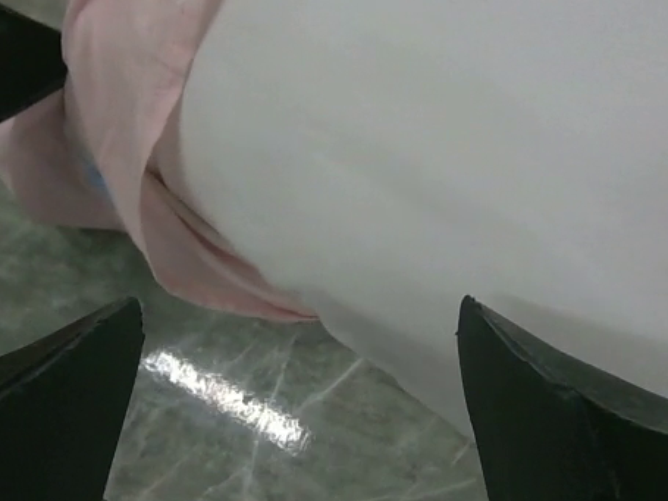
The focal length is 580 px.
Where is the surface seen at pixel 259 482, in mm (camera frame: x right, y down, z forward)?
(-45, 137, 341)

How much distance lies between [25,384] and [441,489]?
0.280 m

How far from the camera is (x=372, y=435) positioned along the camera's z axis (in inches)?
13.16

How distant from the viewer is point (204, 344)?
14.19 inches

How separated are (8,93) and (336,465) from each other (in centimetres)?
26.0

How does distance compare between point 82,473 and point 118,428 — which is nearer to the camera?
point 82,473

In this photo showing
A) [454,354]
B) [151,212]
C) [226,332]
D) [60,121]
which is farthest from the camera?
[226,332]

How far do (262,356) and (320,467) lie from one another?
0.074 meters

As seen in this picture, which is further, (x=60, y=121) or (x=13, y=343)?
(x=13, y=343)

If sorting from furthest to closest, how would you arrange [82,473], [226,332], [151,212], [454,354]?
1. [226,332]
2. [151,212]
3. [454,354]
4. [82,473]

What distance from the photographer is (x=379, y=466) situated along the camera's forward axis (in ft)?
1.086

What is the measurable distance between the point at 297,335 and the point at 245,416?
58mm

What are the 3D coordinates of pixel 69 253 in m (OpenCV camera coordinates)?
(-0.181, 0.002, 0.388)

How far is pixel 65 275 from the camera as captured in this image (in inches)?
15.18

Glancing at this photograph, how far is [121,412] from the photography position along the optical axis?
0.442 ft

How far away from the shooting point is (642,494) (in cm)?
6.5

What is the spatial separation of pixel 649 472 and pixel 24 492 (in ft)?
0.294

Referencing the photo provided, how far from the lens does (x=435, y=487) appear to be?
324 mm

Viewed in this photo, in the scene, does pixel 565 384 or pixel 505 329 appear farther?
pixel 505 329

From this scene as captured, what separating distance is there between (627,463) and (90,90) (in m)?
0.237

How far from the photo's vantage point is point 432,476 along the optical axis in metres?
0.325

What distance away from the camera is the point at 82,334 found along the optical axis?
11.3cm

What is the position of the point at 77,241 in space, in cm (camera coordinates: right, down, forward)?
(-17.6, -0.6, 38.8)
